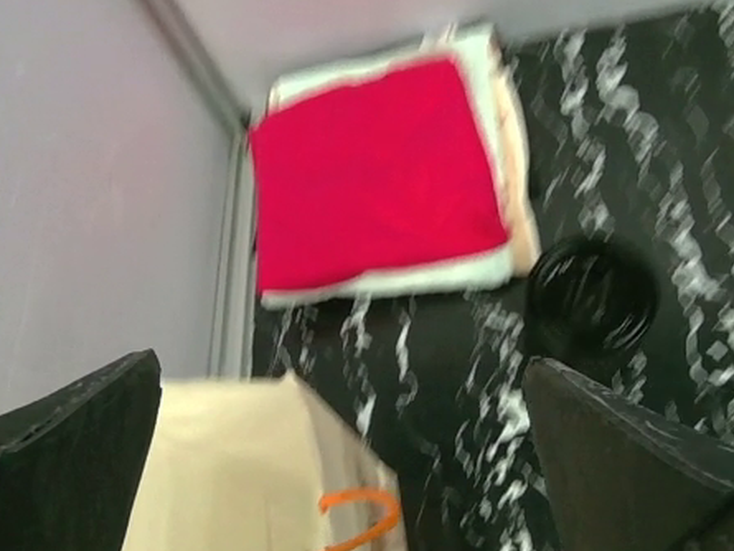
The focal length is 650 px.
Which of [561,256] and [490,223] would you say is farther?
[490,223]

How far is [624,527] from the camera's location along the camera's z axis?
96mm

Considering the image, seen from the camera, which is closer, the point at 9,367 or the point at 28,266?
the point at 9,367

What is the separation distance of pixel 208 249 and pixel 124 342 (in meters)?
0.19

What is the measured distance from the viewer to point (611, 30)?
2.241ft

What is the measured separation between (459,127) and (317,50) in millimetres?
210

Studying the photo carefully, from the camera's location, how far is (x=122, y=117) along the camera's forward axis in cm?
56.6

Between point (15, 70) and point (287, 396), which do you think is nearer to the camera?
point (287, 396)

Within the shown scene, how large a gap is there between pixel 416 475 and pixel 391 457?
1.01 inches

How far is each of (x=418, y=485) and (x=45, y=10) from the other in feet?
1.54

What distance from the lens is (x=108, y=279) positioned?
517 mm

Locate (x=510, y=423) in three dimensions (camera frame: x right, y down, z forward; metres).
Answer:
(0.116, 0.120, 0.522)

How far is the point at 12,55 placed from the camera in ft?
1.45

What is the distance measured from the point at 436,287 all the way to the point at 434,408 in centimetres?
10.6

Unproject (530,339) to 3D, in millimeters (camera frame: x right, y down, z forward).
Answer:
(136, 53, 540)

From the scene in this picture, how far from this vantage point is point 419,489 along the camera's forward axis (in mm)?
515

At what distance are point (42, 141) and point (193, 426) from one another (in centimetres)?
24.4

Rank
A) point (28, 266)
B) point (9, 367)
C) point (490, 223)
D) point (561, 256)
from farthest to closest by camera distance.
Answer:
1. point (490, 223)
2. point (561, 256)
3. point (28, 266)
4. point (9, 367)

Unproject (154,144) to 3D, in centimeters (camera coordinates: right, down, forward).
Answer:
(-20.5, -12.6, 61.5)

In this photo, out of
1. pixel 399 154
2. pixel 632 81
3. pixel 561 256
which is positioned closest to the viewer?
pixel 561 256

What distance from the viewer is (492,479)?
0.51 meters

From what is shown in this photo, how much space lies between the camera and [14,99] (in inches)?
17.19

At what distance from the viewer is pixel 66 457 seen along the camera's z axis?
0.322ft
